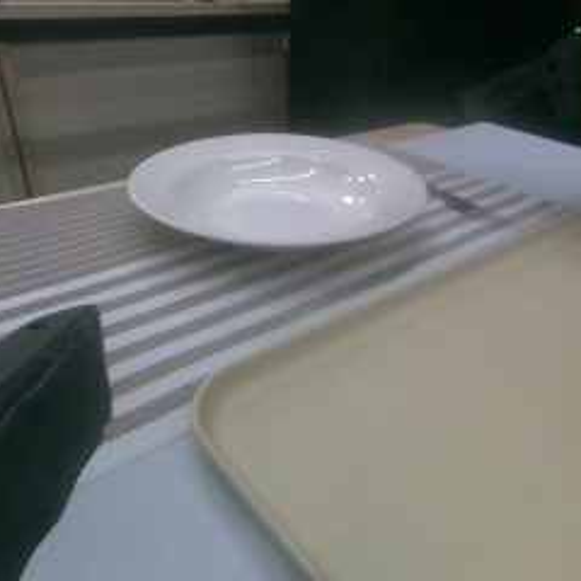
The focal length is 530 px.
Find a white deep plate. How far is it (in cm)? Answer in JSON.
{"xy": [277, 187], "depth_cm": 44.0}
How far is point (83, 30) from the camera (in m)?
1.01
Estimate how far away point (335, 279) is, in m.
0.33
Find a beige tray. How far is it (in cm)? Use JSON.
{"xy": [514, 400], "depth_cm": 24.3}
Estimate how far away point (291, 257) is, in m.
0.35
